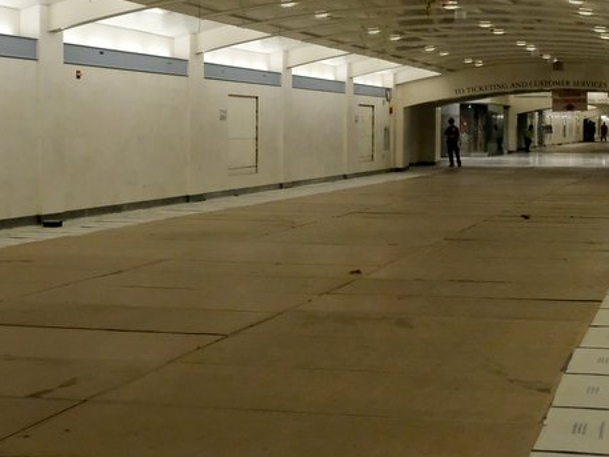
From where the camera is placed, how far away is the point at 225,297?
9.99 metres

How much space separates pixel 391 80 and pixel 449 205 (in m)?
17.1

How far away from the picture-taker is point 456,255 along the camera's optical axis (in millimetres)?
13067

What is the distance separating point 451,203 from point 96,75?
7.78 meters

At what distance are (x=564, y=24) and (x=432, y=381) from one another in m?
18.8

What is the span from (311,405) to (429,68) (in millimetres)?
31805

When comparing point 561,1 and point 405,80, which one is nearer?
point 561,1

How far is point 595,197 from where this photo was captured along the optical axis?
23.1 m

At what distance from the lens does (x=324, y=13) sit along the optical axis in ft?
70.4

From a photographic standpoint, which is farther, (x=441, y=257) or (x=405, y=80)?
(x=405, y=80)

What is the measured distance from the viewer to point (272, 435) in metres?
5.48

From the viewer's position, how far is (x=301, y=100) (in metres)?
29.9

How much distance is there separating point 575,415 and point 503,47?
25515 millimetres

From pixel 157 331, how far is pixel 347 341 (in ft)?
5.21

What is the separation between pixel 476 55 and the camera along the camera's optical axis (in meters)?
32.4

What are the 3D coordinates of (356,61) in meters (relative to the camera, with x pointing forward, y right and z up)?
(33.24, 1.69, 5.38)

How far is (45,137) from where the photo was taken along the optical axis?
1834 cm

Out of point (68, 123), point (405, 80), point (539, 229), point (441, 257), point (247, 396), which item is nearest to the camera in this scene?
point (247, 396)

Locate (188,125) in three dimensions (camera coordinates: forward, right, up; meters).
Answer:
(23.08, -2.53, 2.27)

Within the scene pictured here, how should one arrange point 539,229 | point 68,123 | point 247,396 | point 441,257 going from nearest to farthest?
point 247,396
point 441,257
point 539,229
point 68,123

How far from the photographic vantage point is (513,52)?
3194 cm

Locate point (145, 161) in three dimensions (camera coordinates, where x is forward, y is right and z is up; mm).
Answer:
(21649, -3238, 1379)

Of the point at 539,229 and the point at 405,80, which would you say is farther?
the point at 405,80
